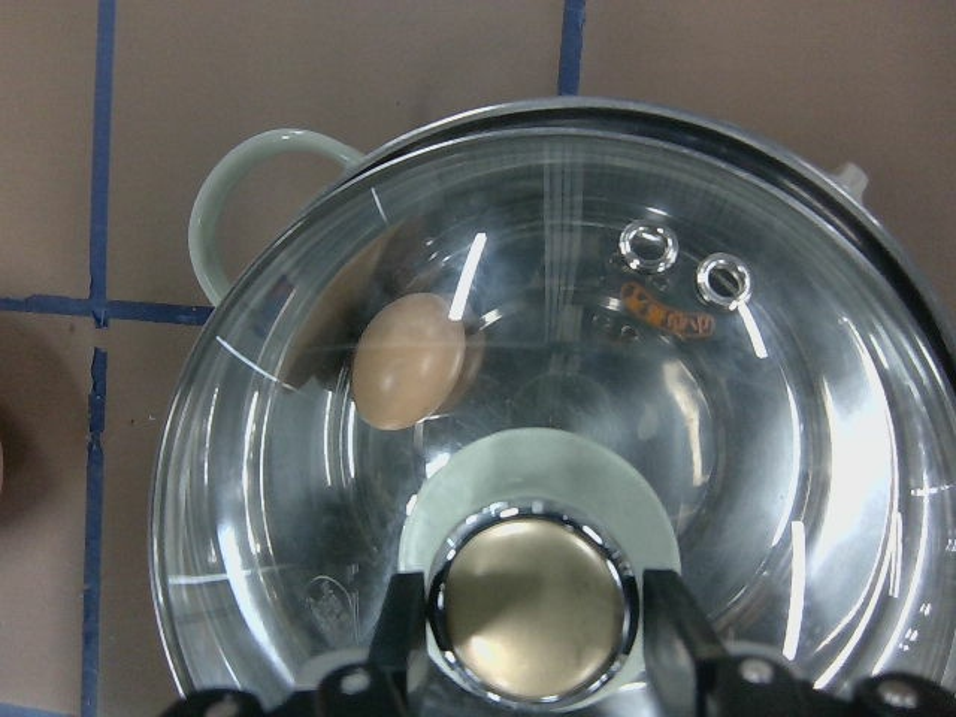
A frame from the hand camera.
Measure the width of the egg at pixel (410, 351) from the image. Use a full sentence. -> The estimated width of the egg at pixel (410, 351) is 0.045 meters.
